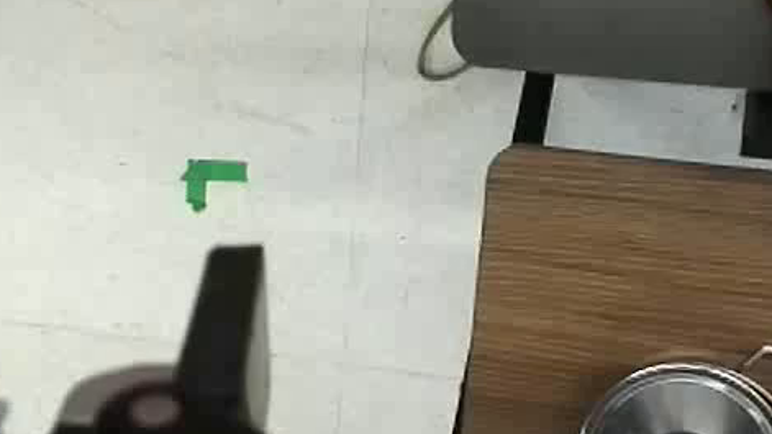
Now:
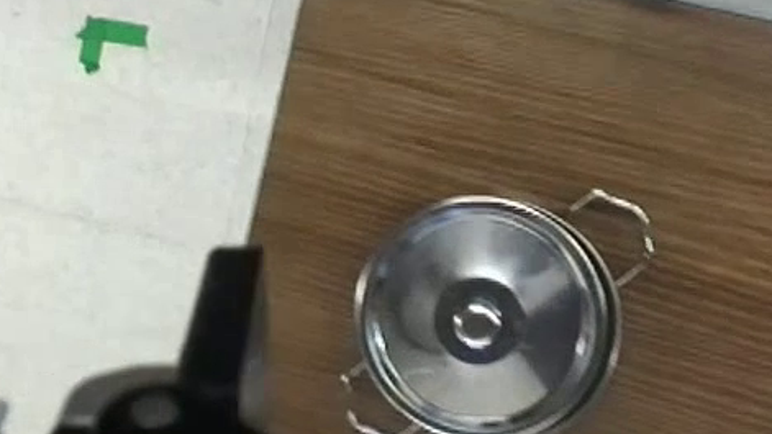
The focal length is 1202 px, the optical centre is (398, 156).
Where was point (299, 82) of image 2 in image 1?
[492, 277]
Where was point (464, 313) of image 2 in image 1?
out of view
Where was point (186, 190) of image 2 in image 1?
[301, 309]
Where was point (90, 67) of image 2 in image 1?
[198, 206]
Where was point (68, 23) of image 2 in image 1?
[171, 168]
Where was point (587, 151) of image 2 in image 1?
[748, 308]
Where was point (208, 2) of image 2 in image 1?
[299, 132]
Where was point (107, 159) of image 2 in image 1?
hidden
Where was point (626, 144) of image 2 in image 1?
out of view
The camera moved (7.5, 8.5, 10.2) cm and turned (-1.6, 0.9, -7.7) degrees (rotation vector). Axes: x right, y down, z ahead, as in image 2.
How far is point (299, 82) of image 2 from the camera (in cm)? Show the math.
Same point in image 1: (492, 277)
Lens distortion: small
Corrected for the turn = (492, 277) rotated by (1.6, -0.9, 7.7) degrees = (458, 253)
Disparity in y = 253 - 82 = 171 px
Pixels from centre = 253 - 156 = 97 px
Depth = (focal length · move down - pixels from centre · move ahead) / disparity = (1202 · 8.5 - 97 · 10.2) / 171 = (10217 - 989.4) / 171 = 9227.6 / 171 = 54.0 cm
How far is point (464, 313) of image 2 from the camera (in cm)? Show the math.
Same point in image 1: out of view, so can't triangulate
Depth ≈ 48.9 cm
